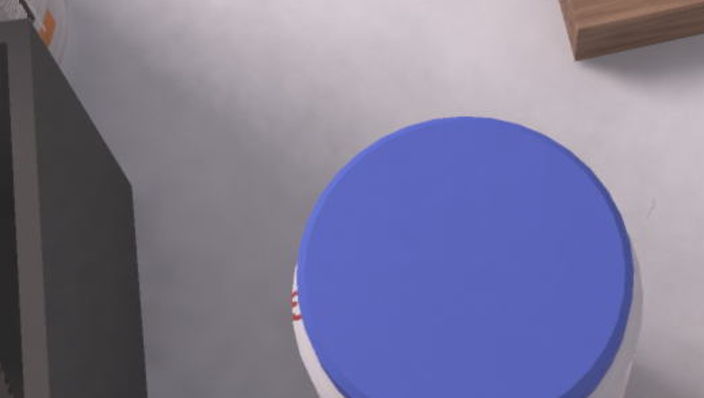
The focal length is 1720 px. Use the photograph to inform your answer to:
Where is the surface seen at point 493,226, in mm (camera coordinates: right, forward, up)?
(31, 372, -6)

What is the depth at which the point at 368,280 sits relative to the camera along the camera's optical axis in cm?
37.0

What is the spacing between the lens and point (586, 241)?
0.369 metres

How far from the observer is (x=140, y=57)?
1.800 feet

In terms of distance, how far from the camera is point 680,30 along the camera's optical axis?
20.76 inches

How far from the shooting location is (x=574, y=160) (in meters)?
0.376

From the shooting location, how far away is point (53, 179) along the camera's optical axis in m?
0.424

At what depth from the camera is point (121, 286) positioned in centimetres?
49.3

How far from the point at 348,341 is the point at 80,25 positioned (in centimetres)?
22.4

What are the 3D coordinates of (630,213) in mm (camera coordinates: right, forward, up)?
(84, 517, -4)

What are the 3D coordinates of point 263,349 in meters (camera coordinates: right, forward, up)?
(-0.026, 0.513, -0.045)

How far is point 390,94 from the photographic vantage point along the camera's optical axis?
21.13 inches

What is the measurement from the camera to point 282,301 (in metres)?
0.517
